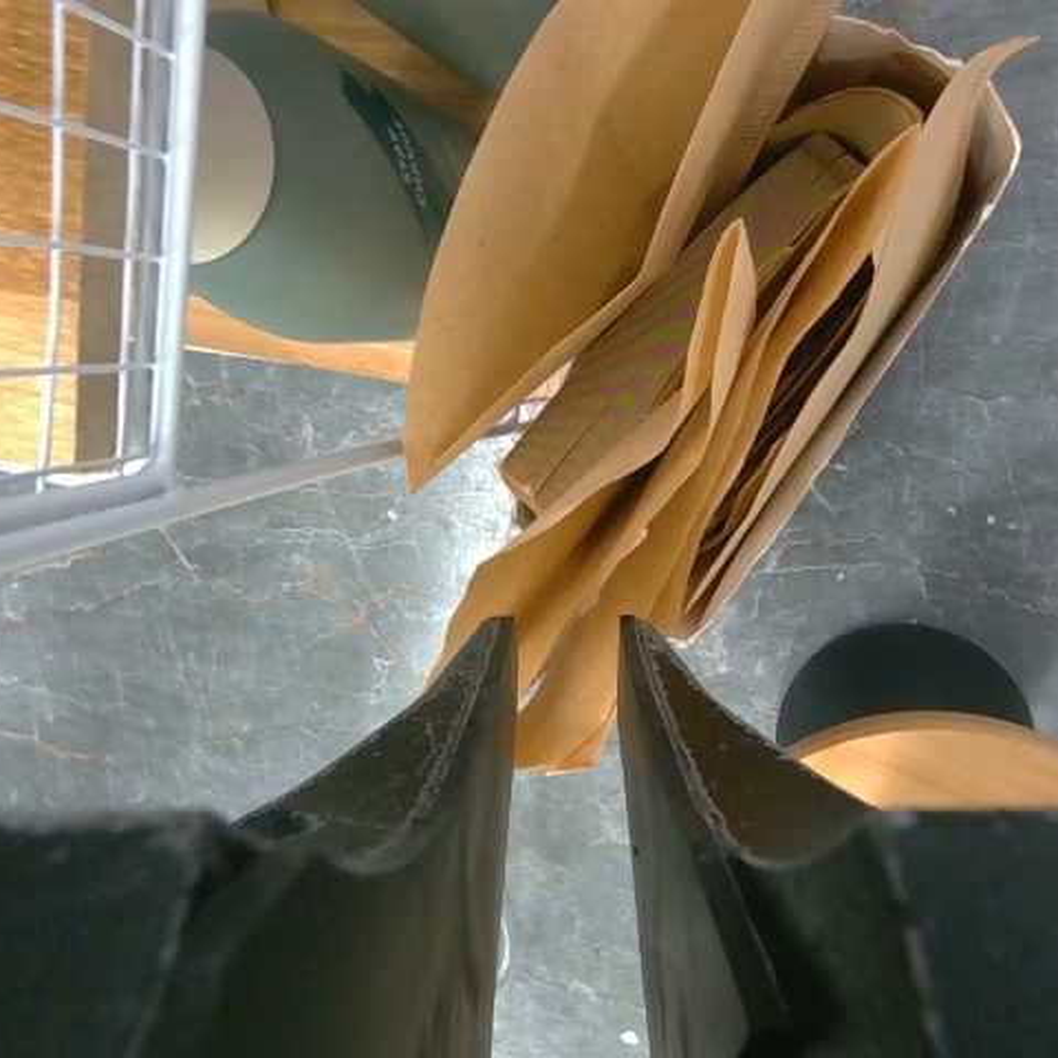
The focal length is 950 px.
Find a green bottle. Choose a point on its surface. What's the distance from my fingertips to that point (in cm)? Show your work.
Where the fingertips would meet: at (564, 644), depth: about 14.9 cm
Green bottle: at (331, 155), depth: about 22.6 cm
Forward = object depth - fingertip depth = 22.6 - 14.9 = 7.7 cm
Right of the fingertips: about -5.7 cm
Down from the fingertips: about -10.8 cm
Distance = sqrt(forward^2 + right^2 + down^2) = sqrt(7.7^2 + (-5.7)^2 + (-10.8)^2) = 14.4 cm
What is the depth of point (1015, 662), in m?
0.340
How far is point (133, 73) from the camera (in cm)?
11.1
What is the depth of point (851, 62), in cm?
21.2
